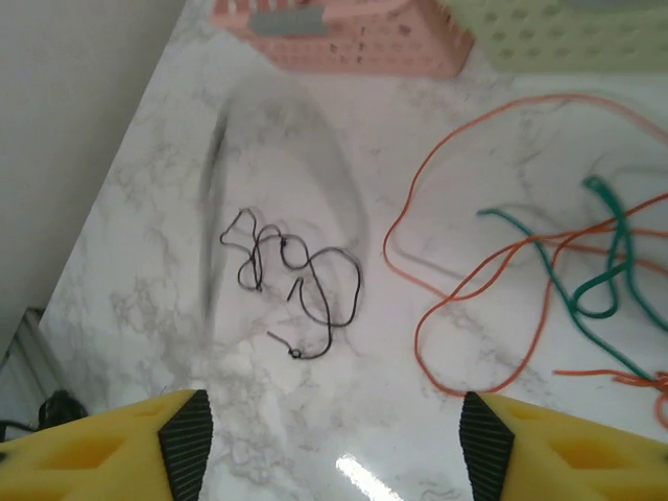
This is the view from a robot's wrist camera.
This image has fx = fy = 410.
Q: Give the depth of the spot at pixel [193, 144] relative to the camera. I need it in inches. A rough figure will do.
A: approx. 18 inches
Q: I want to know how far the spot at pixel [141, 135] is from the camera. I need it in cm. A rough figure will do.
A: approx. 56 centimetres
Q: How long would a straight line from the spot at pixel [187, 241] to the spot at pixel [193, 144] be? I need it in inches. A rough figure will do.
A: approx. 5 inches
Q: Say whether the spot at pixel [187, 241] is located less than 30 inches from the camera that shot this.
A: yes
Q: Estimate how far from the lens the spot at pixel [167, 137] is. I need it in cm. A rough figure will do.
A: approx. 51 centimetres
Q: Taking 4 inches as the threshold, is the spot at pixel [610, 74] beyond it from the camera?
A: yes
